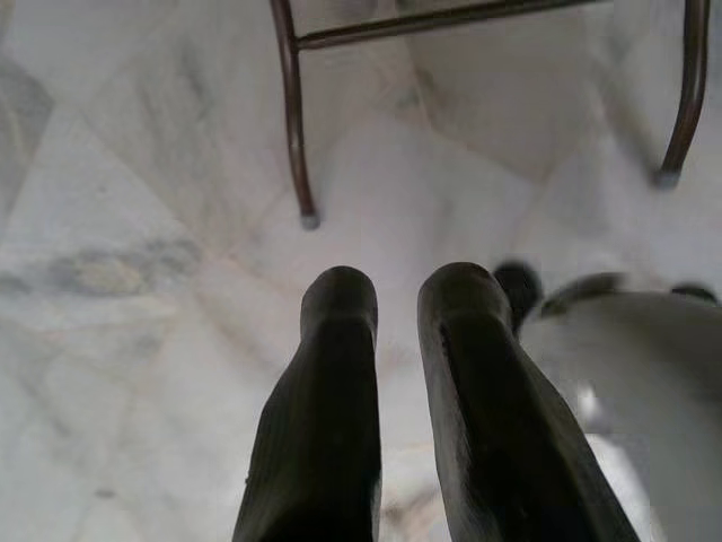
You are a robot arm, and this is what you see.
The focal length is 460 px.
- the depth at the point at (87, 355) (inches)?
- roughly 27.0 in
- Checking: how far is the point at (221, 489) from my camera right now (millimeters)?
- roughly 671 mm
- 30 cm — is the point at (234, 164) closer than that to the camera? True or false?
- false
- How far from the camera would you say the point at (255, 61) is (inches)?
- roughly 24.4 in
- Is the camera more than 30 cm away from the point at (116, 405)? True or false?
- true
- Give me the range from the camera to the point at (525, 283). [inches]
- roughly 23.2 in
